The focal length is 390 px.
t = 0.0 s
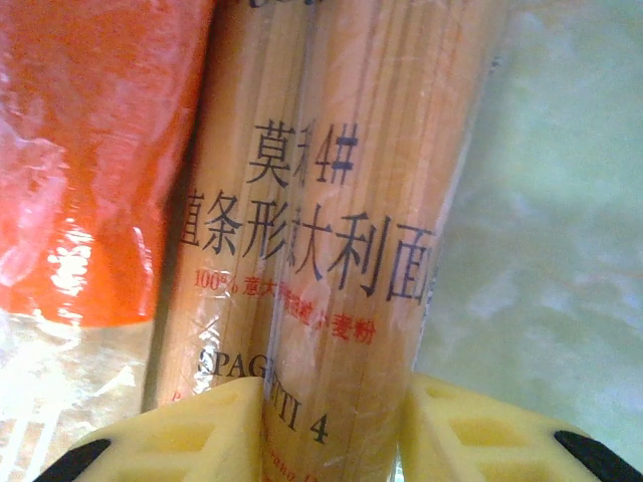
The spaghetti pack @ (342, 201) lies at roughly 76 millimeters from the camera.
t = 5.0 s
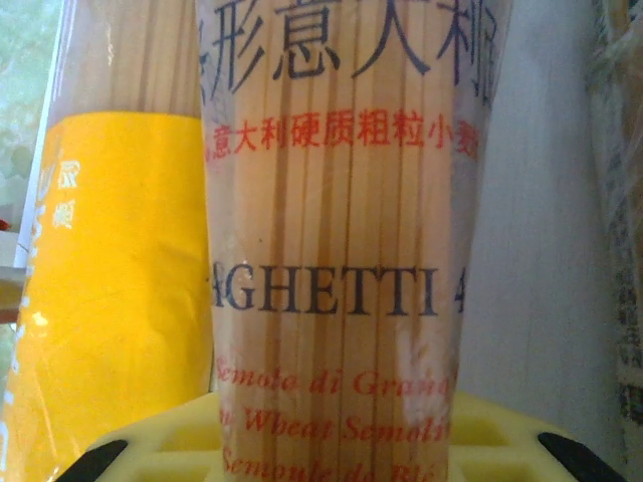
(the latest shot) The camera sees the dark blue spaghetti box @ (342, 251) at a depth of 57 millimeters.
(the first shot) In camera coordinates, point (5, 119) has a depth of 74 millimeters.
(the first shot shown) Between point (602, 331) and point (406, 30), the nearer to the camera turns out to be point (406, 30).
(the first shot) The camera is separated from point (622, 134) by 92 millimeters.
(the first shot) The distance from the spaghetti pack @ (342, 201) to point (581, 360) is 72 millimeters.
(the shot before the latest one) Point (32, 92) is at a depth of 73 millimeters.
